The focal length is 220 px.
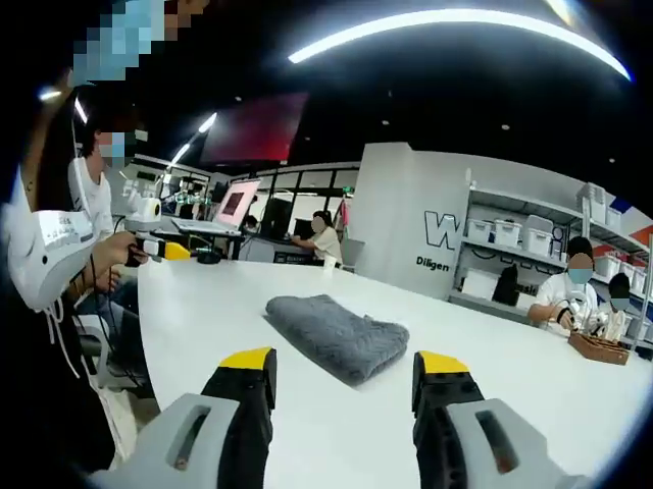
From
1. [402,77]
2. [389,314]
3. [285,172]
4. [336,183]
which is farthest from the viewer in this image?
[285,172]

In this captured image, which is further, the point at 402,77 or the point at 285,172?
the point at 285,172

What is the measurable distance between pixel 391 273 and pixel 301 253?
4.155 ft

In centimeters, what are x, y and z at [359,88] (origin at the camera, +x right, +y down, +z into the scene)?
(25.0, -190.9, 191.4)

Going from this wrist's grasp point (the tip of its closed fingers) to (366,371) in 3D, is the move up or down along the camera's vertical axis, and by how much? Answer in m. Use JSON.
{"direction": "down", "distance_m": 0.105}

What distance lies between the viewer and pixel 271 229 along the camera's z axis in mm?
3052

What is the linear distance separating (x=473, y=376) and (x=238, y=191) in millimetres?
1109

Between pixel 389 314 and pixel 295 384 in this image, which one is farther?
pixel 389 314

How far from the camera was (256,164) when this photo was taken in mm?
809

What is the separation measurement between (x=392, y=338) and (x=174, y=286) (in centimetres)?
49.7

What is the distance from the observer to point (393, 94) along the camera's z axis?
6.141 ft

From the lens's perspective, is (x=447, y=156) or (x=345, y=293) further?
(x=447, y=156)

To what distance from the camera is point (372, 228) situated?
2982 mm

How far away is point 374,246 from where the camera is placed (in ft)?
9.683

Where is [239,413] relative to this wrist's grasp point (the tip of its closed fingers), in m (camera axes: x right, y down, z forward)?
(-0.043, -0.003, -0.077)

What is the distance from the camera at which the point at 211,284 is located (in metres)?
0.508

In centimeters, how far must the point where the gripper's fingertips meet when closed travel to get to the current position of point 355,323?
30.2

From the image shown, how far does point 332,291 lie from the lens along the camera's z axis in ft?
2.553

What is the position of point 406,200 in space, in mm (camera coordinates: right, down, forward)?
(956, -761, 2830)

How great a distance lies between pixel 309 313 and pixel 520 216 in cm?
282.1

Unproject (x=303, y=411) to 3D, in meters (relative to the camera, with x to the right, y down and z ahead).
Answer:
(-0.038, 0.172, 0.189)

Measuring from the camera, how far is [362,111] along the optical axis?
7.757ft

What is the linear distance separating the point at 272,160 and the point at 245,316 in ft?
2.012

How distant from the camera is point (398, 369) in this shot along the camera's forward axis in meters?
0.317

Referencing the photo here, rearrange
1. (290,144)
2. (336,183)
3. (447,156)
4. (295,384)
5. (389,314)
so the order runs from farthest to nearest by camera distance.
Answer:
1. (336,183)
2. (447,156)
3. (290,144)
4. (389,314)
5. (295,384)

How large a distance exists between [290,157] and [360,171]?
103.10 inches

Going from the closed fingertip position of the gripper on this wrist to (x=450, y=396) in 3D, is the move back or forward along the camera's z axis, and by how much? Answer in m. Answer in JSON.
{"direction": "back", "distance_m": 0.067}
